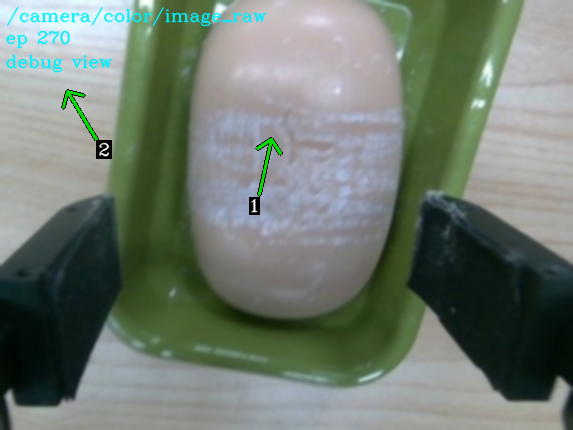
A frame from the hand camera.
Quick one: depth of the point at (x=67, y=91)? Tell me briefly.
Around 12.6 cm.

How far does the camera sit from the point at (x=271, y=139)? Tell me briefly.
Maybe 8.4 cm.

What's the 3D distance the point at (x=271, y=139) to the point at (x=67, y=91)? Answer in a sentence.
I'd say 8.1 cm.

